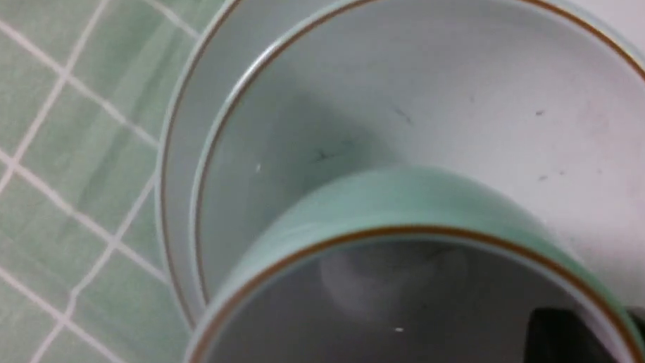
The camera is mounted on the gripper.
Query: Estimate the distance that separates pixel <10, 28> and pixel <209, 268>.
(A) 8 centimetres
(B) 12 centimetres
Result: B
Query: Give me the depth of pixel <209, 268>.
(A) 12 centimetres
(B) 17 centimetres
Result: B
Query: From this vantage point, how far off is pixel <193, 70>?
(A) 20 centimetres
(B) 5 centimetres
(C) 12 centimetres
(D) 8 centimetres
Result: A
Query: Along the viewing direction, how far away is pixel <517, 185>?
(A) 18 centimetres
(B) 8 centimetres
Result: A
